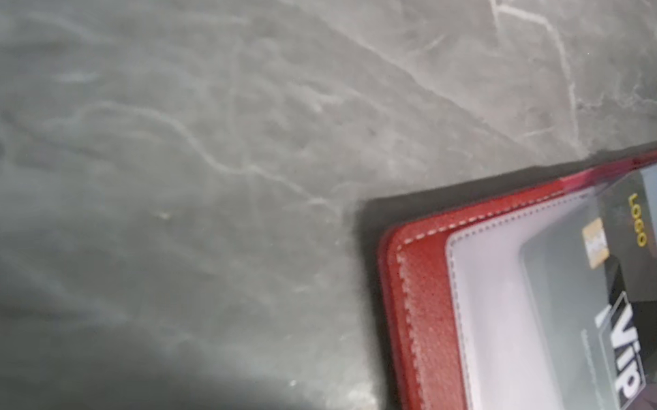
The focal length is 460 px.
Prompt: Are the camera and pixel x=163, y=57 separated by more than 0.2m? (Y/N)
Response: N.

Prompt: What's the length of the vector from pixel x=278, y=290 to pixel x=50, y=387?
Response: Roughly 0.034m in a straight line.

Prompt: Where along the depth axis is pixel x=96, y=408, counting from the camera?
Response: I'd estimate 0.076m.

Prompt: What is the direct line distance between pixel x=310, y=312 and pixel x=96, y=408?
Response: Around 0.034m.

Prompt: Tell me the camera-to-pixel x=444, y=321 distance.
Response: It's about 0.092m away.

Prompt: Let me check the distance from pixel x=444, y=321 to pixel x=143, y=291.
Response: My estimate is 0.054m.

